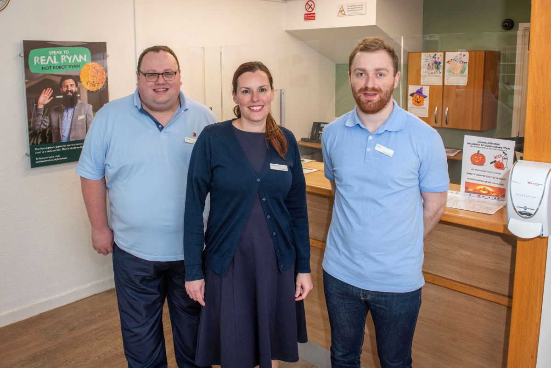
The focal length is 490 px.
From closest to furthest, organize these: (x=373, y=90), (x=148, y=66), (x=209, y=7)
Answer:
1. (x=373, y=90)
2. (x=148, y=66)
3. (x=209, y=7)

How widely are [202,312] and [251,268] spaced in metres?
0.26

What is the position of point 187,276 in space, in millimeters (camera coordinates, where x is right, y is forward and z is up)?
(-327, 1827, -340)

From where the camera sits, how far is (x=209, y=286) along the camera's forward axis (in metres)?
1.85

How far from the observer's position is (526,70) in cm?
248

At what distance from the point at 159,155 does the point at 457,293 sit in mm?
1372

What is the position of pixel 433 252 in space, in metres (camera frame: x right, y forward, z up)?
(0.69, 2.15, -0.30)

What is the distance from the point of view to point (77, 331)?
310cm

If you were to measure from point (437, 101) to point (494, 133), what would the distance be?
0.48 meters

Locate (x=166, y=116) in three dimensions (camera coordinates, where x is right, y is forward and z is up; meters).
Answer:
(-0.46, 2.11, 0.29)

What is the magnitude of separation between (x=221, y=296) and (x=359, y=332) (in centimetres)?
54

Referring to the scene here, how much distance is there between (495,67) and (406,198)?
5.47ft

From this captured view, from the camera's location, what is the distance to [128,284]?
6.92 ft

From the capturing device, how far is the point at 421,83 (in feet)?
10.8

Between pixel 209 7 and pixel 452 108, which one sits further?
pixel 209 7

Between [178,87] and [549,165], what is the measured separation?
1.44m

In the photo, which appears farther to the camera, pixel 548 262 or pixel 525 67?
pixel 525 67

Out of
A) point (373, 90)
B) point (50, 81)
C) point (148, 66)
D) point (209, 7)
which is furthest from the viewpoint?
point (209, 7)

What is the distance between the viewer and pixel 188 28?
3.97 metres

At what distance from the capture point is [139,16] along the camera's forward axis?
3.60m

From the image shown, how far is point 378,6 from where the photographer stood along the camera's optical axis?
13.8 feet

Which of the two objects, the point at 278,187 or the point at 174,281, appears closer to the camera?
the point at 278,187

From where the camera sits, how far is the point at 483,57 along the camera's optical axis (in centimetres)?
295
